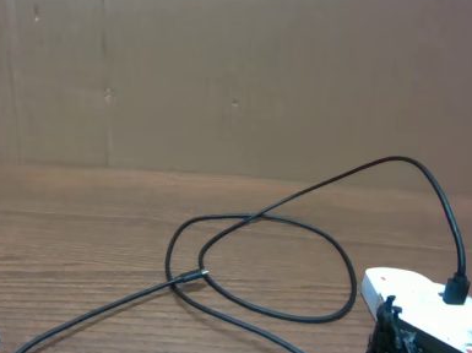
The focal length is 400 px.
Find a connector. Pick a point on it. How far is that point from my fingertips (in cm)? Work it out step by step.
Where the fingertips would meet: pixel (178, 334), depth ~ 9.5 cm
Connector: pixel (456, 288), depth ~ 28.4 cm
Ahead = object depth - fingertip depth = 28.4 - 9.5 = 18.9 cm
Right of the fingertips ~ 20.0 cm
Down from the fingertips ~ 3.8 cm
Total distance = sqrt(ahead**2 + right**2 + down**2) = sqrt(18.9**2 + 20.0**2 + 3.8**2) = 27.8 cm
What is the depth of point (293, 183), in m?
0.617
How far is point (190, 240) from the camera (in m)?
0.461
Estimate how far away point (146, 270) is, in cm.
40.8
